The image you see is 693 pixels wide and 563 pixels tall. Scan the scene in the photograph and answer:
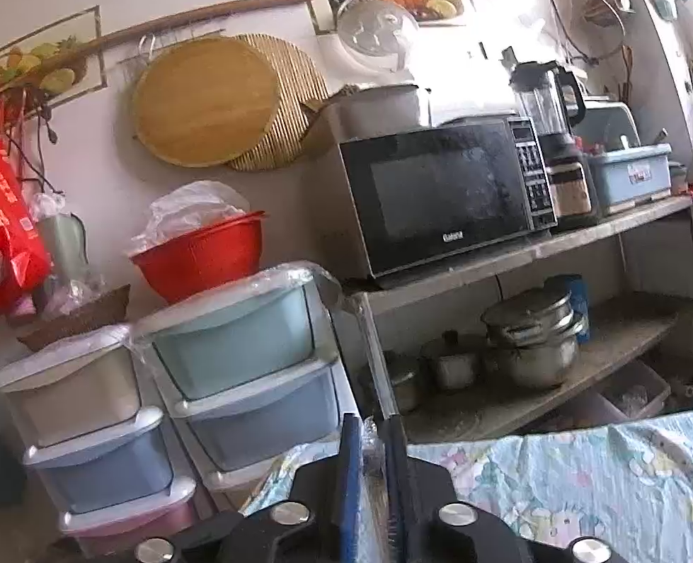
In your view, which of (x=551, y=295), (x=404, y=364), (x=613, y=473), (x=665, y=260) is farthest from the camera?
(x=665, y=260)

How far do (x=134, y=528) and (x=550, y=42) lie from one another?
6.271ft

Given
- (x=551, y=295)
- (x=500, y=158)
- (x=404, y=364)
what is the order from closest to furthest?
1. (x=500, y=158)
2. (x=551, y=295)
3. (x=404, y=364)

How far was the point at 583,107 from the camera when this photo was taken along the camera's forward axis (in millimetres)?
918

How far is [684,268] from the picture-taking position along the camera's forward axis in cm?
113.6

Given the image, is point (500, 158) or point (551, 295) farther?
point (551, 295)

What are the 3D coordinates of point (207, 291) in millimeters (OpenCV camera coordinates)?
(-238, 14, 721)

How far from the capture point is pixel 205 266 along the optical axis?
0.744 meters

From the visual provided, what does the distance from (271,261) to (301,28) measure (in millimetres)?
665

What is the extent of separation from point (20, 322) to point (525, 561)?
3.829 ft

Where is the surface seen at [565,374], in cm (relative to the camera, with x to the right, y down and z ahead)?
(51.8, 21.3, 91.8)

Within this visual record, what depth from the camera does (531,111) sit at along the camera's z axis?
0.963 metres

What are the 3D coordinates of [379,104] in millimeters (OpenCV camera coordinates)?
(57, -334, 771)

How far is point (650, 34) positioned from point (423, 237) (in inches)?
54.68

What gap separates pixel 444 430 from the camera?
0.897 meters

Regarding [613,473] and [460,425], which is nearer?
[613,473]

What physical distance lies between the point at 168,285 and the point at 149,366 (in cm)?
15.4

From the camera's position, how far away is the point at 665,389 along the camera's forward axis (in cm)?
94.5

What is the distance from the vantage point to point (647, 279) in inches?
52.07

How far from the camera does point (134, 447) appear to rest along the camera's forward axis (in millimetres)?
701

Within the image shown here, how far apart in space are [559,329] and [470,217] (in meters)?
0.328

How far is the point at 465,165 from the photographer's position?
0.829 metres

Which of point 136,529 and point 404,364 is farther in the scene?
point 404,364
